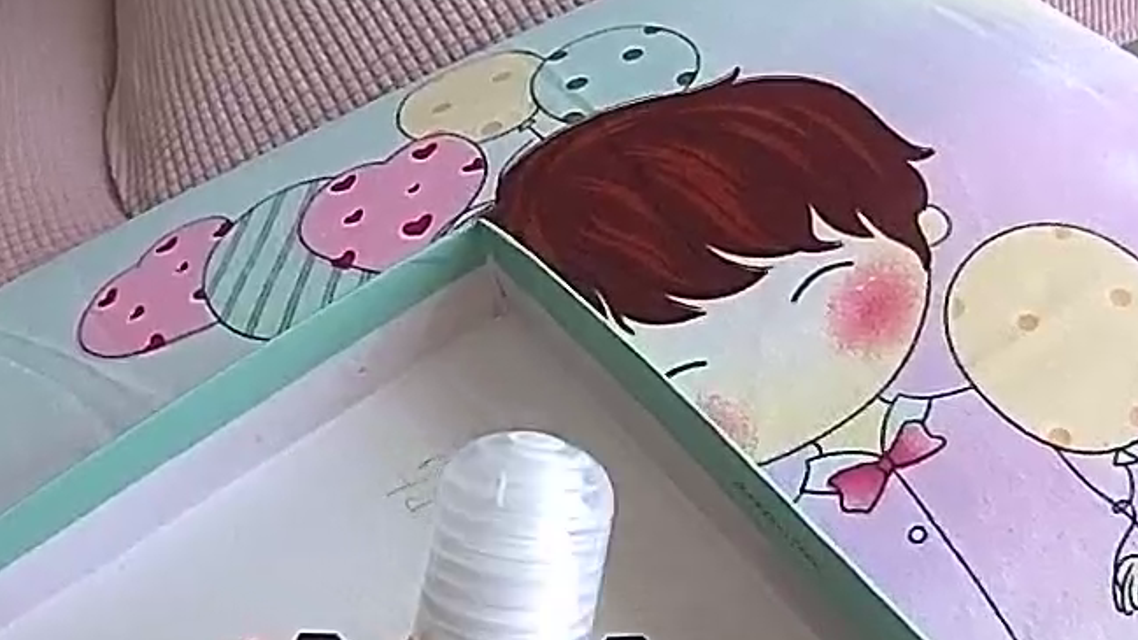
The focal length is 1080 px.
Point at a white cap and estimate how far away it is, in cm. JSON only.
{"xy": [521, 535], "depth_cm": 11.1}
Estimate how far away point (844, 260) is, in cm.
25.8
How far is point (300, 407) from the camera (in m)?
0.275
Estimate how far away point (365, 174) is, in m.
0.352
